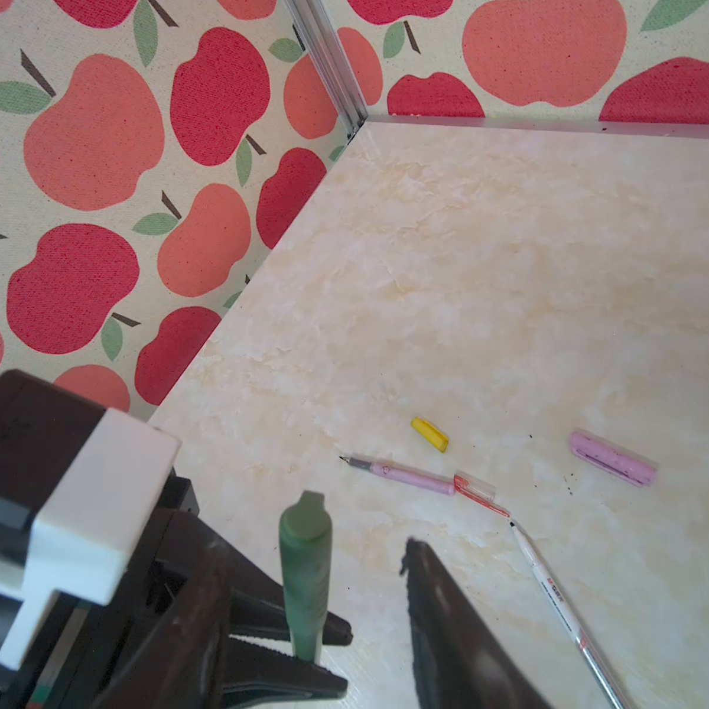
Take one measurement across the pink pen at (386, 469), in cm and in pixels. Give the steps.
Physical size ≈ 12.1 cm
Endpoints: (339, 457), (456, 489)
Size in the image = √((456 − 339)² + (489 − 457)²) = 121 px
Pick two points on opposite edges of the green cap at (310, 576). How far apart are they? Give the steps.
Physical size ≈ 1.1 cm
Endpoints: (282, 576), (329, 576)
Size in the image = 329 − 282 = 47 px
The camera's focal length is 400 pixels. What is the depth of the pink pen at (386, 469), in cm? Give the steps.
Distance = focal length × physical size / size in the image = 400 × 12.1 / 121 = 40.0 cm
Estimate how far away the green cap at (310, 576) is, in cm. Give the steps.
Distance = focal length × physical size / size in the image = 400 × 1.1 / 47 = 9.4 cm
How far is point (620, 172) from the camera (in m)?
0.425
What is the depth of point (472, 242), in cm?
48.0
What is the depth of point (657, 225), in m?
0.382
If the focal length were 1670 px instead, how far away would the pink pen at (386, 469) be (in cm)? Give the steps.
Distance = focal length × physical size / size in the image = 1670 × 12.1 / 121 = 167.0 cm
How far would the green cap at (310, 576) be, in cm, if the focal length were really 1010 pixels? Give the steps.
Distance = focal length × physical size / size in the image = 1010 × 1.1 / 47 = 23.6 cm
